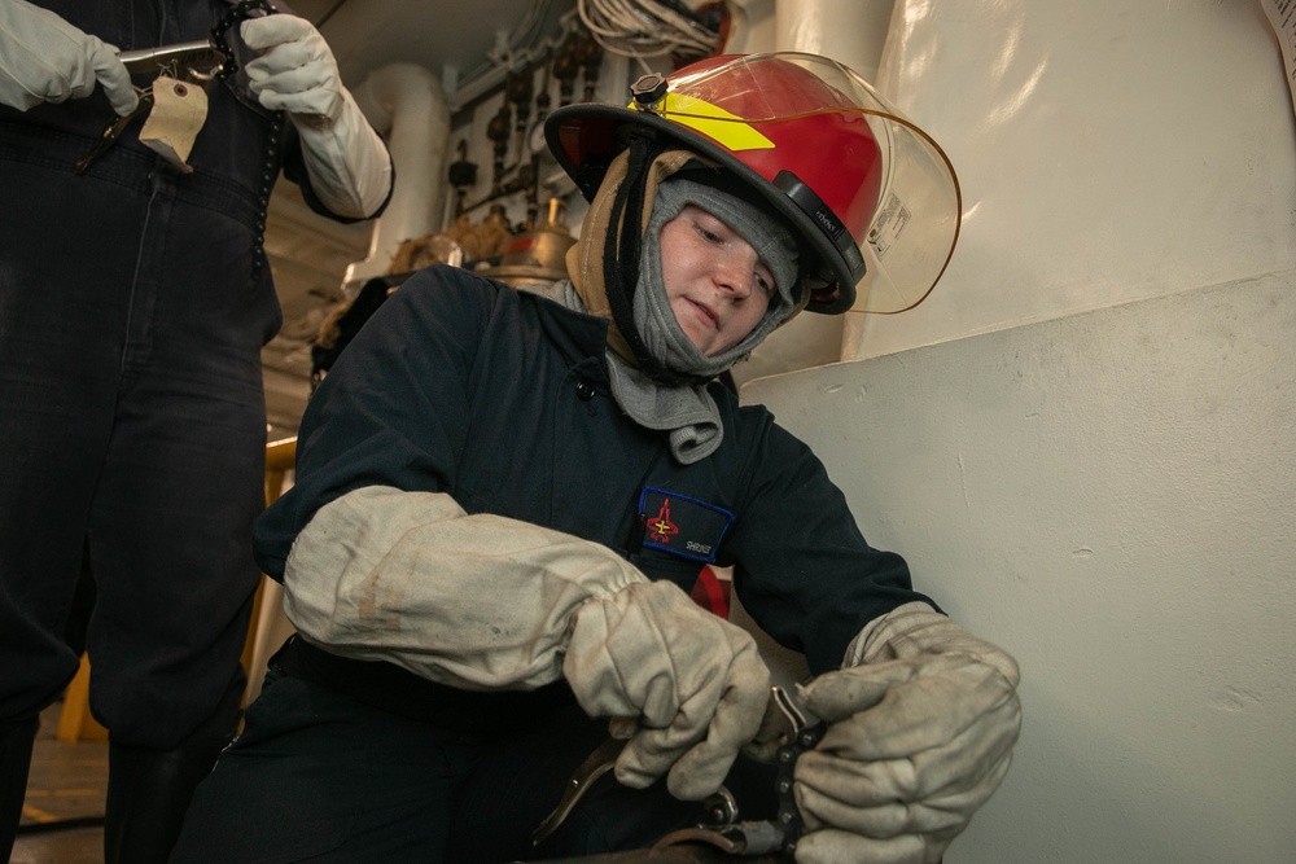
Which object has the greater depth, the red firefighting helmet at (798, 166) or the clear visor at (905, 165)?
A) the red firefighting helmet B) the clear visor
B
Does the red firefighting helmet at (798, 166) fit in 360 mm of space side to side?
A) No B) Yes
B
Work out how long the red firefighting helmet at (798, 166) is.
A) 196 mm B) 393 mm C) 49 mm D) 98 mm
B
